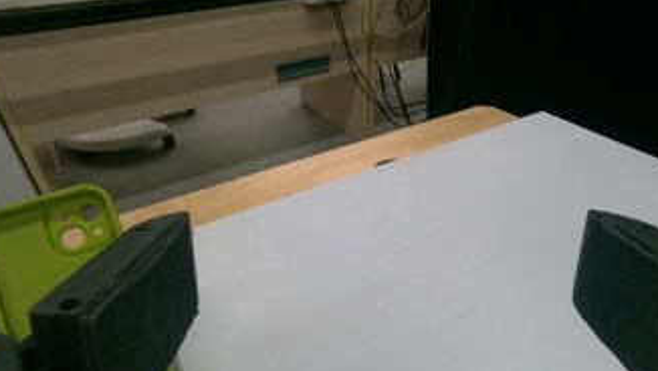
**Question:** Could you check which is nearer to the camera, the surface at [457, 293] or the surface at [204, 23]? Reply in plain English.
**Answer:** When the surface at [457, 293] and the surface at [204, 23] are compared by distance to the camera, the closer is the surface at [457, 293].

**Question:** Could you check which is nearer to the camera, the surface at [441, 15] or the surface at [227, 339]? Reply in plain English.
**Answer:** When the surface at [441, 15] and the surface at [227, 339] are compared by distance to the camera, the closer is the surface at [227, 339].

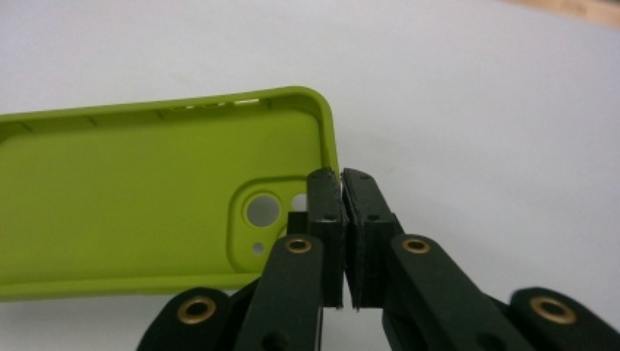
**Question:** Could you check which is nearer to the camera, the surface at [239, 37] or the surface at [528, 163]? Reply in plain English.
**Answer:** When the surface at [239, 37] and the surface at [528, 163] are compared by distance to the camera, the closer is the surface at [528, 163].

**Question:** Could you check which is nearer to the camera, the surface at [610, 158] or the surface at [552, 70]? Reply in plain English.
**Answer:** When the surface at [610, 158] and the surface at [552, 70] are compared by distance to the camera, the closer is the surface at [610, 158].

